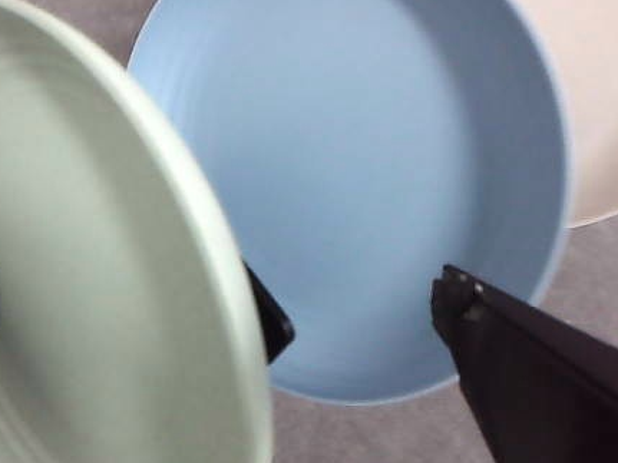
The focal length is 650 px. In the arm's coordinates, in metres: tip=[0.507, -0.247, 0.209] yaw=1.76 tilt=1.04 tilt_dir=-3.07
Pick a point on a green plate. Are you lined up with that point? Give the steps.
Green plate: at (37, 245)
Going straight down, the gripper lands at: (194, 350)
Error right in the image ≈ -0.046 m
Error up in the image ≈ 0.050 m
Image right, in the arm's axes = (cos(yaw), sin(yaw)) = (cos(1.76), sin(1.76)) = (-0.188, 0.982)
Image up, in the arm's axes = (-sin(yaw), cos(yaw)) = (-0.982, -0.188)
Move = error right × image right + error up × image up = -0.046 × (-0.188, 0.982) + 0.050 × (-0.982, -0.188) = (-0.040, -0.055) m
Target = tip + move = (0.507, -0.247) + (-0.040, -0.055) = (0.467, -0.302) m
Length of the move = √((-0.040)² + (-0.055)²) = 0.068 m
Lined up (within 0.02 m)? 0.068 ≥ 0.02, so no
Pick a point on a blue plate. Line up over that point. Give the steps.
Blue plate: at (380, 144)
Going straight down, the gripper lands at: (194, 350)
Error right in the image ≈ 0.081 m
Error up in the image ≈ 0.110 m
Image right, in the arm's axes = (cos(yaw), sin(yaw)) = (cos(1.76), sin(1.76)) = (-0.188, 0.982)
Image up, in the arm's axes = (-sin(yaw), cos(yaw)) = (-0.982, -0.188)
Move = error right × image right + error up × image up = 0.081 × (-0.188, 0.982) + 0.110 × (-0.982, -0.188) = (-0.123, 0.059) m
Target = tip + move = (0.507, -0.247) + (-0.123, 0.059) = (0.384, -0.188) m
Length of the move = √((-0.123)² + 0.059²) = 0.136 m
Lined up before moving (within 0.02 m)? 0.136 ≥ 0.02, so no
